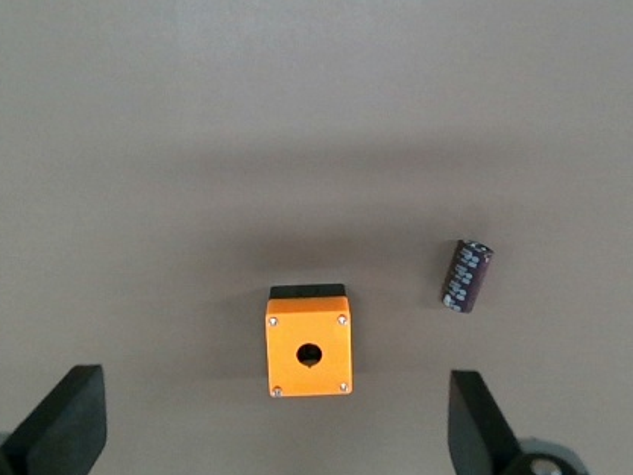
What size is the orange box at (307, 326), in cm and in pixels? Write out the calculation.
Real span ~ 9.5 cm
Edges: (306, 286), (310, 395)
Span in the image = sqrt((310 - 306)**2 + (395 - 286)**2) = 109 px
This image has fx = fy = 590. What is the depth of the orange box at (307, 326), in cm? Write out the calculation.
Depth = focal length * real span / span in the image = 590 * 9.5 / 109 = 51.4 cm
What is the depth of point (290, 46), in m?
0.512
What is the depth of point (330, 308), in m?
0.504
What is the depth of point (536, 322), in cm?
57.1
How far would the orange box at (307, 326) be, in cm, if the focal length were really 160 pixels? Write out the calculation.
Depth = focal length * real span / span in the image = 160 * 9.5 / 109 = 13.9 cm
